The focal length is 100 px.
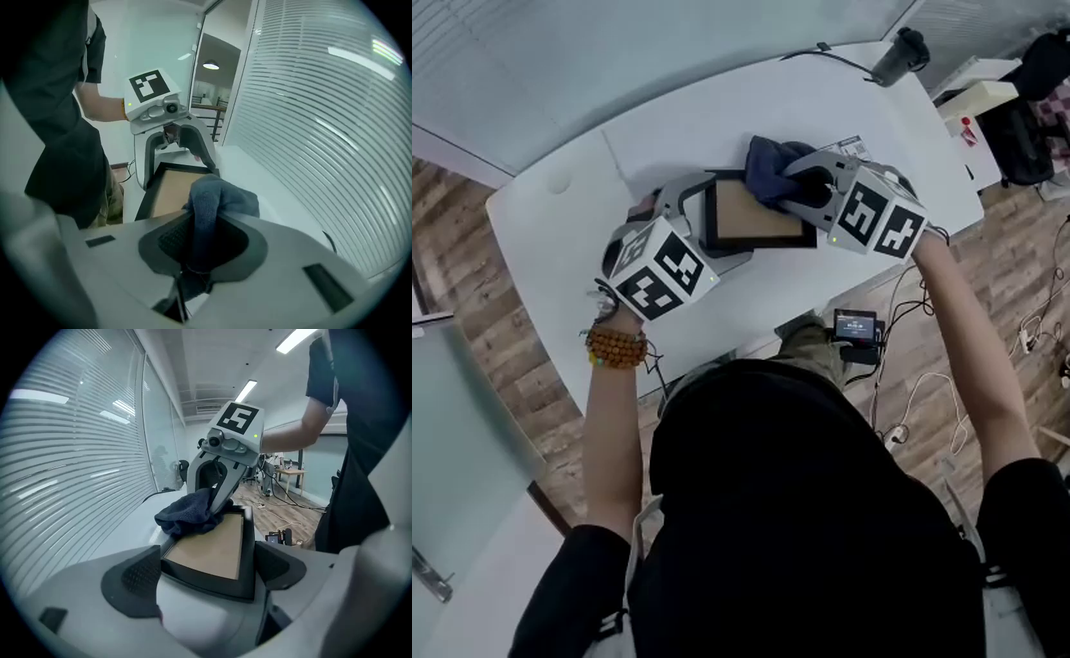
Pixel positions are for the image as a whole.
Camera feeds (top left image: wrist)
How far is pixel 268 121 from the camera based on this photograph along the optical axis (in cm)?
37.7

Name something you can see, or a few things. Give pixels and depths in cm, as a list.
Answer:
- cloth (215, 198): 9.0 cm

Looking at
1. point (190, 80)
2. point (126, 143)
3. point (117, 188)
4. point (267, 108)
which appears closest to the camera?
point (117, 188)

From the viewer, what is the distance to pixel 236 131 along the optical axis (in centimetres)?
55.5

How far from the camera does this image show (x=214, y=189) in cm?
9.7

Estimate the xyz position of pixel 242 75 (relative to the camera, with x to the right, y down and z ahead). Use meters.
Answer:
(0.201, -0.471, 0.406)

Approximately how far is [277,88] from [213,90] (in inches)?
277.50

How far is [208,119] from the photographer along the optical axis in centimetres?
197.8

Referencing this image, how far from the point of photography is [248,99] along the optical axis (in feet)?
1.426

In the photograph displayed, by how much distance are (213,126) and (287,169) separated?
193.5 cm

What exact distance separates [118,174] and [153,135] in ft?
5.840

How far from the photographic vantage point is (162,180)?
15.0 cm

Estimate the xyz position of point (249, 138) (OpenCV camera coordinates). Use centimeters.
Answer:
(22.9, -12.7, 49.0)

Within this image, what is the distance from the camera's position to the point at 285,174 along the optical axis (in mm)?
344

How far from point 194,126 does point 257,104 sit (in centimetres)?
42.2

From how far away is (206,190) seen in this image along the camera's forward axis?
0.308ft

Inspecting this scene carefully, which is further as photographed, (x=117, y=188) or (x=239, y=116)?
(x=239, y=116)

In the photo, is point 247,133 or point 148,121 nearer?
point 148,121
